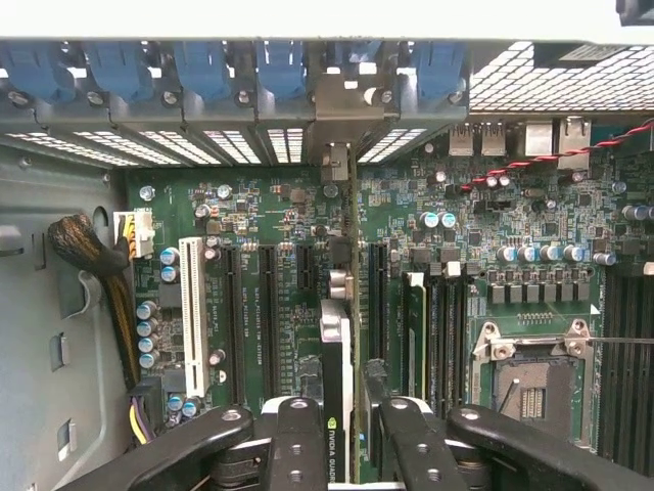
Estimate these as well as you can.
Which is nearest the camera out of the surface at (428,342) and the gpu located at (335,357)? The gpu located at (335,357).
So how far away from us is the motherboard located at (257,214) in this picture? About 22.4cm.
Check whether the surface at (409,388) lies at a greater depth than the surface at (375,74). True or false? True.
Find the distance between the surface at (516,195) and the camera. About 23.3cm.
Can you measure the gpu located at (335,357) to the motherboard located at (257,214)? About 10.8cm.
